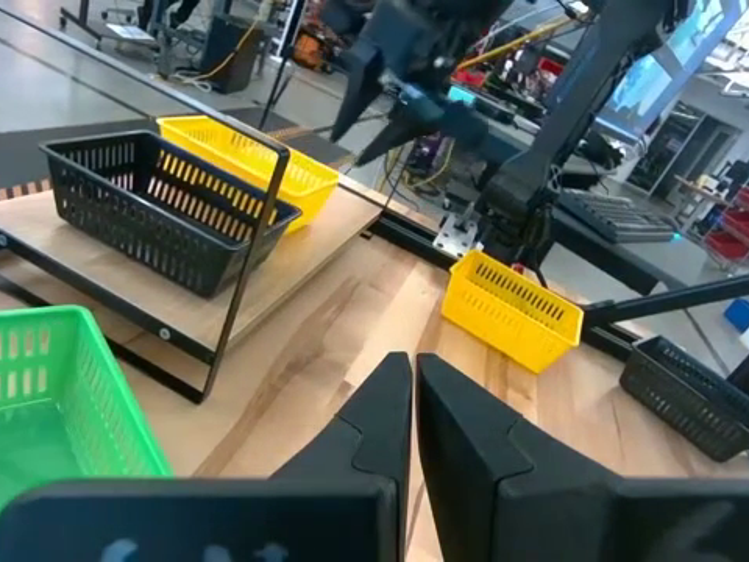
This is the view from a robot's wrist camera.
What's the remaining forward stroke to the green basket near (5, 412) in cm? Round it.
roughly 14 cm
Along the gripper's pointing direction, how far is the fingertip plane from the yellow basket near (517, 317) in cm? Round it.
roughly 39 cm
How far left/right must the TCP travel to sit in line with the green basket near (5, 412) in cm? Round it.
left by 21 cm
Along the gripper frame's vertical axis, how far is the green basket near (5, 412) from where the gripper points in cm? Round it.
down by 10 cm
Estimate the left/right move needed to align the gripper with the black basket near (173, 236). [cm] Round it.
left by 14 cm
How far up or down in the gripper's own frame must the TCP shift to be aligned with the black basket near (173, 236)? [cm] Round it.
down by 3 cm
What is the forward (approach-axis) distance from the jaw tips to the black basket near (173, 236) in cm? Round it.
roughly 23 cm
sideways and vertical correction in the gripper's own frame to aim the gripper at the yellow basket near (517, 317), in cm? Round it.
right by 15 cm, down by 16 cm
